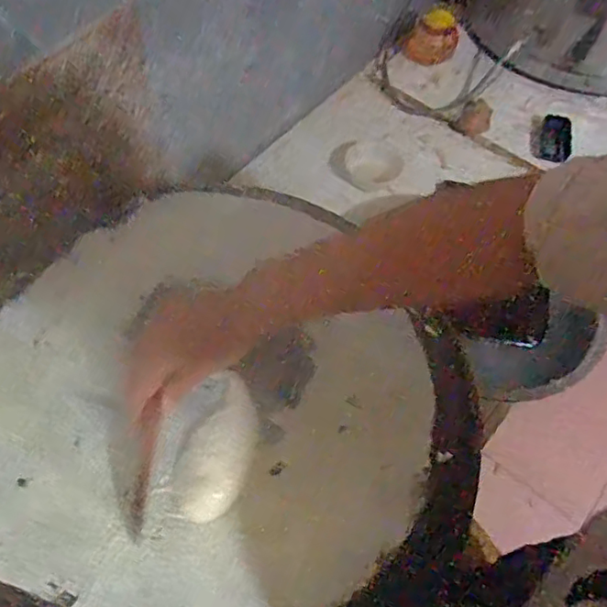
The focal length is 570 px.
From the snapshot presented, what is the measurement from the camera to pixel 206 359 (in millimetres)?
533

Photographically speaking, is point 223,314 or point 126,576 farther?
point 223,314

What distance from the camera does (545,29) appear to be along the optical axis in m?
0.98

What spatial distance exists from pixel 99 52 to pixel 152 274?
11.13 inches

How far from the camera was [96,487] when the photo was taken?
473 mm

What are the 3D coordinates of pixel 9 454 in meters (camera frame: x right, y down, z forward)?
(-0.265, 0.136, 0.484)

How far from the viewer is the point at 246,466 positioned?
49.0 centimetres

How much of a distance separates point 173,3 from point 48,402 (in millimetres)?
501

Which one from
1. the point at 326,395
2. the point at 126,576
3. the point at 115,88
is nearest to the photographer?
the point at 126,576

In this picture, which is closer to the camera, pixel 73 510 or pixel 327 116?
pixel 73 510

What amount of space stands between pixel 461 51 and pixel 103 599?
1.02m

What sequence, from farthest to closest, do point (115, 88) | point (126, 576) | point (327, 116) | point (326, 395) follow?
point (327, 116) > point (115, 88) > point (326, 395) > point (126, 576)

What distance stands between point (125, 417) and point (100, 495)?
0.233ft

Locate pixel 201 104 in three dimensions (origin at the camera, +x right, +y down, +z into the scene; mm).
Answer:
(-151, -289, 830)

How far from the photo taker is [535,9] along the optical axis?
0.95 metres

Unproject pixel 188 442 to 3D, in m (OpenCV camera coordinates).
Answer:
(-0.103, 0.124, 0.491)

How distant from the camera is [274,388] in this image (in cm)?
53.1

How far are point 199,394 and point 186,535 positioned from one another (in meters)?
0.12

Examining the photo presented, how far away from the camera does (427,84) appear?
105.1 centimetres

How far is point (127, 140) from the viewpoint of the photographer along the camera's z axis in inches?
27.59

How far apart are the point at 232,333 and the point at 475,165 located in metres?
0.65

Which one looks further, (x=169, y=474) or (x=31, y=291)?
(x=31, y=291)

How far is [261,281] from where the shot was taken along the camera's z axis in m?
0.59
